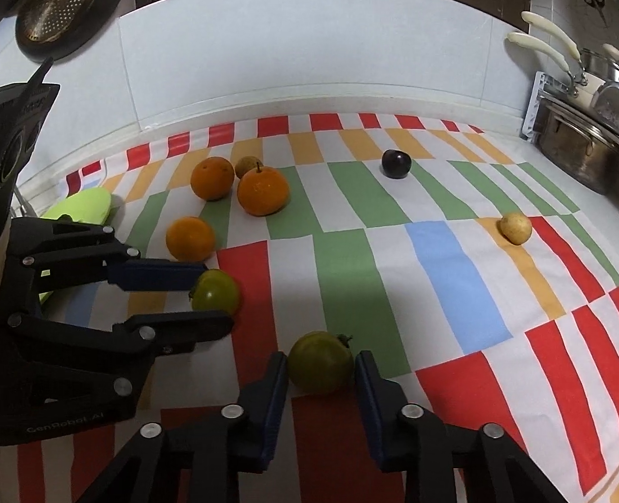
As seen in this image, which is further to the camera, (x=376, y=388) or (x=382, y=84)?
(x=382, y=84)

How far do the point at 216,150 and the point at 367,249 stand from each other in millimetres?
263

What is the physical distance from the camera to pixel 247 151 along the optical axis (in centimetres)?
32.1

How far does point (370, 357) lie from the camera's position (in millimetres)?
104

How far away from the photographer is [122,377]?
7.4cm

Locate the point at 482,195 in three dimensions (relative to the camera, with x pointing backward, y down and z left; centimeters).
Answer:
(-23.8, -6.1, -17.2)

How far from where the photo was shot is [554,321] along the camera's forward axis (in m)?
0.129

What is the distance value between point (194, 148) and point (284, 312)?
0.310m

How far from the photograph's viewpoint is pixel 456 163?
0.949 feet

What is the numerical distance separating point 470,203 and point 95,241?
292 mm

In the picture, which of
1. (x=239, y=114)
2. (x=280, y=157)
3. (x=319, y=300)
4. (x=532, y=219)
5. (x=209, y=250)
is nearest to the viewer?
(x=319, y=300)

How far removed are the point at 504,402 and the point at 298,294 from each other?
13.1 centimetres

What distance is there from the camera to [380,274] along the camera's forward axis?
0.166m

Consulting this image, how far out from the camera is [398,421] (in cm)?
6.6

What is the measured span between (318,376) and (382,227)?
5.08 inches

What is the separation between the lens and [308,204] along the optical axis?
22.4 cm

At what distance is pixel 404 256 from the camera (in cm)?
17.8

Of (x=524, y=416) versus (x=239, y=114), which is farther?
(x=239, y=114)

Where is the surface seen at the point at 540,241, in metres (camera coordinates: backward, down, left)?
(-0.187, -0.016, -0.207)

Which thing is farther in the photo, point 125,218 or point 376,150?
point 376,150

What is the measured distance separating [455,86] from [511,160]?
0.577ft

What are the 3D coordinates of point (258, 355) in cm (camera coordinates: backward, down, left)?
(-13.1, 5.2, 2.6)

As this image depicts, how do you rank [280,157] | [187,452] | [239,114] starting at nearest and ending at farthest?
[187,452] < [280,157] < [239,114]
